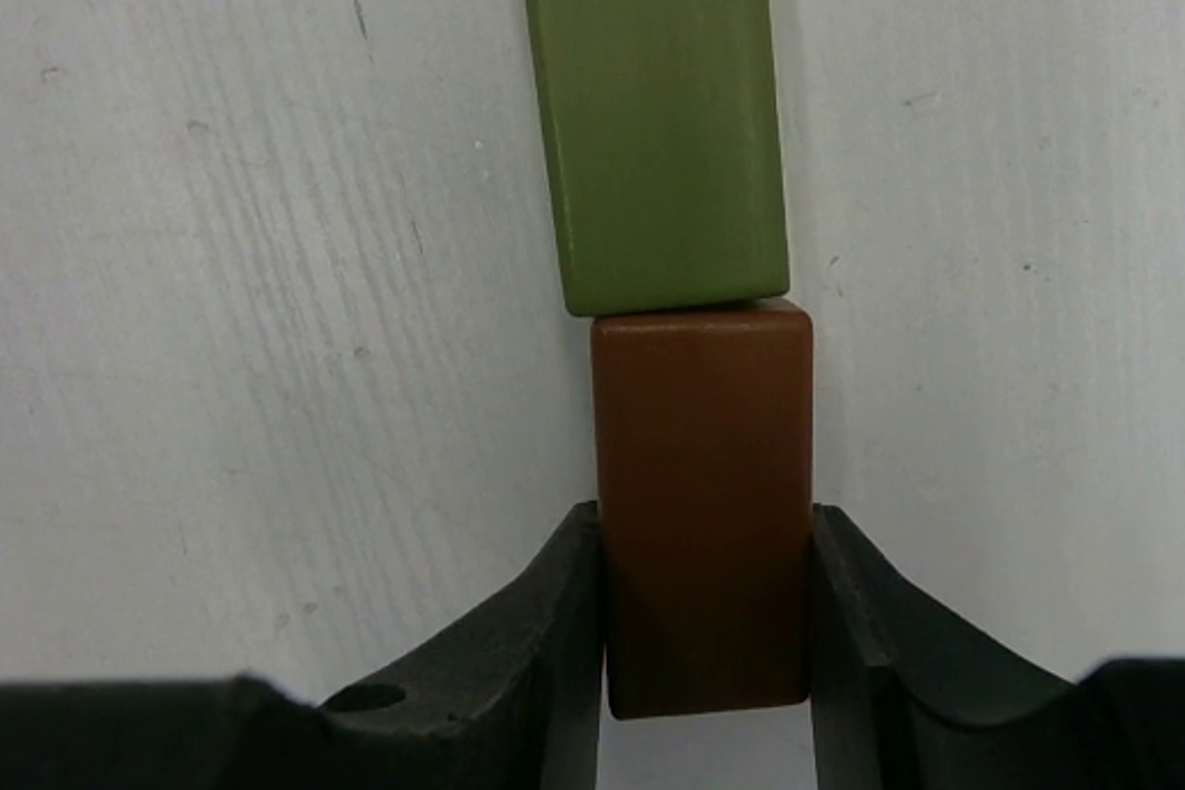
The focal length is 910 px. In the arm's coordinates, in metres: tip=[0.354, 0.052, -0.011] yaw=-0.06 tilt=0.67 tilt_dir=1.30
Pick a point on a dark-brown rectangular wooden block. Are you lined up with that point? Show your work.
Dark-brown rectangular wooden block: at (703, 513)
Spot straight below the gripper: (712, 495)
Error right in the picture ≈ -0.004 m
Error up in the picture ≈ 0.008 m
Picture right, in the arm's axes = (cos(yaw), sin(yaw)) = (cos(-0.06), sin(-0.06)) = (0.998, -0.060)
Picture up, in the arm's axes = (-sin(yaw), cos(yaw)) = (0.060, 0.998)
Move = error right * picture right + error up * picture up = -0.004 * (0.998, -0.060) + 0.008 * (0.060, 0.998) = (-0.004, 0.008) m
New position = tip + move = (0.354, 0.052) + (-0.004, 0.008) = (0.350, 0.060) m
Distance to move = sqrt((-0.004)^2 + 0.008^2) = 0.009 m
Lined up (within 0.02 m)? 0.009 < 0.02, so yes
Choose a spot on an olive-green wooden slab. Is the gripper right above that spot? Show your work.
Olive-green wooden slab: at (651, 63)
Spot straight below the gripper: (712, 495)
Error right in the picture ≈ -0.011 m
Error up in the picture ≈ 0.064 m
Picture right, in the arm's axes = (cos(yaw), sin(yaw)) = (cos(-0.06), sin(-0.06)) = (0.998, -0.060)
Picture up, in the arm's axes = (-sin(yaw), cos(yaw)) = (0.060, 0.998)
Move = error right * picture right + error up * picture up = -0.011 * (0.998, -0.060) + 0.064 * (0.060, 0.998) = (-0.007, 0.065) m
New position = tip + move = (0.354, 0.052) + (-0.007, 0.065) = (0.347, 0.117) m
Distance to move = sqrt((-0.007)^2 + 0.065^2) = 0.065 m
Lined up (within 0.02 m)? 0.065 >= 0.02, so no
